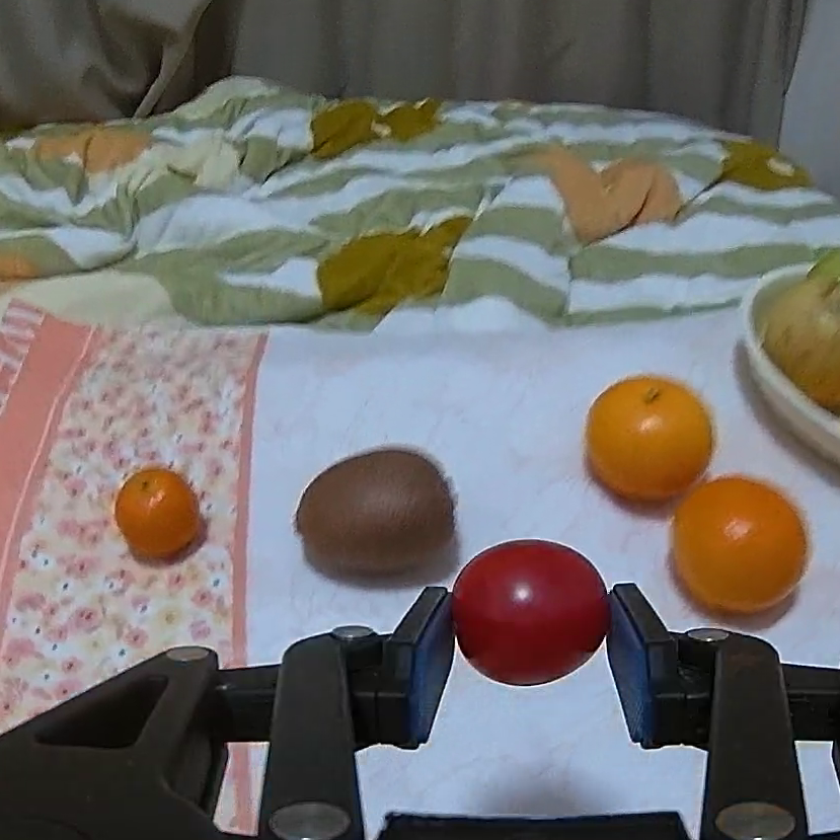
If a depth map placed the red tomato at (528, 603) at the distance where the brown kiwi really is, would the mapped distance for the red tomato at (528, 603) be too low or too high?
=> too high
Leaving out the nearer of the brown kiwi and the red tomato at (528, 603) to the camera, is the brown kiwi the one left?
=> yes
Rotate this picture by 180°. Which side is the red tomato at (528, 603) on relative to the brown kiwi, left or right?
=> left
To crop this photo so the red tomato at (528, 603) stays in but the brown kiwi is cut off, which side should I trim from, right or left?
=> left
